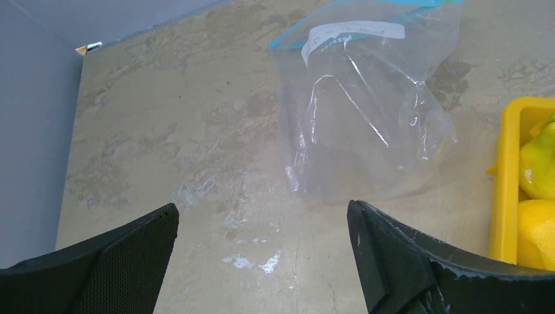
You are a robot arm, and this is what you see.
fingertip-to-white label at <324, 32> distance ... 8 inches
fingertip-to-yellow tray at <529, 110> distance ... 11 inches
